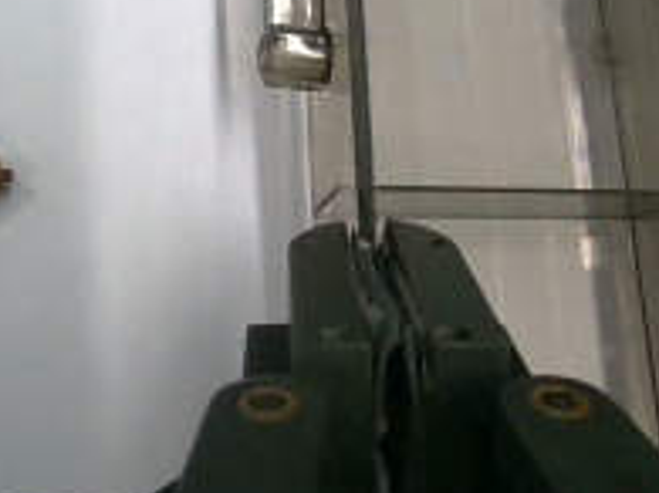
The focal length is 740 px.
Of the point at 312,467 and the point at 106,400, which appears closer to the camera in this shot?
the point at 312,467

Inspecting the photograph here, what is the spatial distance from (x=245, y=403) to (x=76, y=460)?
0.216ft

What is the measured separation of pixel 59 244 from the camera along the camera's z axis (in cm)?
12.6

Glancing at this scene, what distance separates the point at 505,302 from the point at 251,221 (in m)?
0.052

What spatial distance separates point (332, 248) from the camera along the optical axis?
0.301 ft

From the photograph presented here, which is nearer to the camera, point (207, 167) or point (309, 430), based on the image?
point (309, 430)

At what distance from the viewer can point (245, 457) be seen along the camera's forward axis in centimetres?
6.1

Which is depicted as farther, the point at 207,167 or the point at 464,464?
the point at 207,167

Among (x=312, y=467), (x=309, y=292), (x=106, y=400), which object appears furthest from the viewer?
(x=106, y=400)

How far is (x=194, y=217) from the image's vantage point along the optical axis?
133 mm

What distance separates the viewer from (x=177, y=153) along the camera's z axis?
0.134 metres

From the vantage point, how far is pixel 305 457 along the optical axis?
61 millimetres

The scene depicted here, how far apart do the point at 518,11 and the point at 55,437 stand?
0.125 m

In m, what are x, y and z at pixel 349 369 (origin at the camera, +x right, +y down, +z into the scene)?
(0.002, 0.012, 0.073)

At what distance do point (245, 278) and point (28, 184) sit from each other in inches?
1.63

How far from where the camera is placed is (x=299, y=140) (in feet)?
0.461

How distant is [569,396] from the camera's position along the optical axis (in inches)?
2.78

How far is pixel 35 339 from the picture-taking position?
122 millimetres

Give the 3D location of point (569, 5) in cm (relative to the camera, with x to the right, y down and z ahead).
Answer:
(5.3, -5.3, 16.3)

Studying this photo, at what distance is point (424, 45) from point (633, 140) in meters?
0.050

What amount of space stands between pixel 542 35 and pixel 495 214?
4.3 cm

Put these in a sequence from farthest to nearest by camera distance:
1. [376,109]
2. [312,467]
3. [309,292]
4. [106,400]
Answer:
1. [376,109]
2. [106,400]
3. [309,292]
4. [312,467]

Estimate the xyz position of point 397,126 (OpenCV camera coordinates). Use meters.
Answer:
(0.013, -0.024, 0.147)
